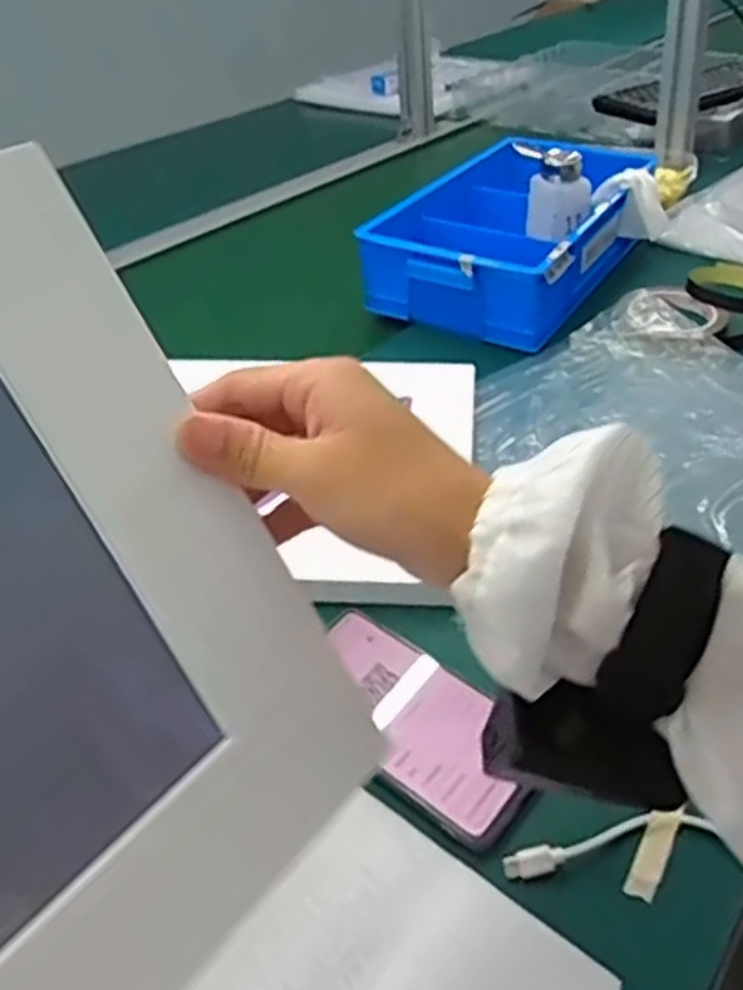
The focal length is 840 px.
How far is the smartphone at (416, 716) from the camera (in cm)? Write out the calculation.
Opposite edges: (329, 629), (526, 798)
Actual size across the line of sight: about 13.7 cm
Apparent size = sqrt((526 - 329)^2 + (798 - 629)^2) = 260 px
Depth = focal length * actual size / apparent size = 840 * 13.7 / 260 = 44.3 cm
